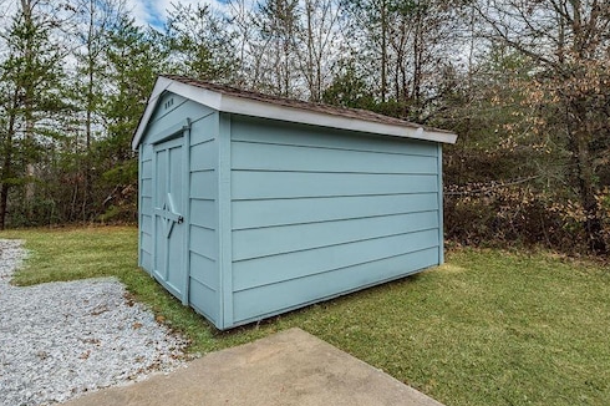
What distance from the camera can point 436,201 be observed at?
15.5 feet

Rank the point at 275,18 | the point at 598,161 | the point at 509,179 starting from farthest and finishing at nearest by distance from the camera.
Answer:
the point at 275,18 > the point at 509,179 > the point at 598,161

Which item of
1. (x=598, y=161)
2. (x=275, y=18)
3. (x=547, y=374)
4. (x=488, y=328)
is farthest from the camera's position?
(x=275, y=18)

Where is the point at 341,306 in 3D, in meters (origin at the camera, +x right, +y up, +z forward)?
(0.36, -1.00, 3.57)

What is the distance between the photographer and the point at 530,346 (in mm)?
2724

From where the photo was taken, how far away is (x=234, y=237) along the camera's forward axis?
279 cm

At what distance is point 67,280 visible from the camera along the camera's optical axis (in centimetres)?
458

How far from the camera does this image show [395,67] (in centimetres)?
802

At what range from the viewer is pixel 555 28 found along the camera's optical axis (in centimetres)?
593

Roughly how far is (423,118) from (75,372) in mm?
7093

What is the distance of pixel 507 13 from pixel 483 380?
649 centimetres

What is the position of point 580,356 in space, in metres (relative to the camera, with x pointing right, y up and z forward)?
(1.93, -1.07, 2.58)

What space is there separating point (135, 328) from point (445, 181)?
6075 millimetres

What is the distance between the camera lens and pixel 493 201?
616cm

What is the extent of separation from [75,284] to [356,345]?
3.54 metres

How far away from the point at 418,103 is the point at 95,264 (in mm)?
6723

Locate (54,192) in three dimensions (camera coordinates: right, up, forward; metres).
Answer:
(-6.75, 0.31, 9.78)

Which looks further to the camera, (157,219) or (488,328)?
(157,219)

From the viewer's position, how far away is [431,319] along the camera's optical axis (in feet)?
10.7

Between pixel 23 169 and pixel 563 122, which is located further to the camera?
pixel 23 169

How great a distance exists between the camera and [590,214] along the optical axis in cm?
547

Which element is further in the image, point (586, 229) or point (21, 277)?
point (586, 229)

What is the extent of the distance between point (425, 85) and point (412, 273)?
489 centimetres
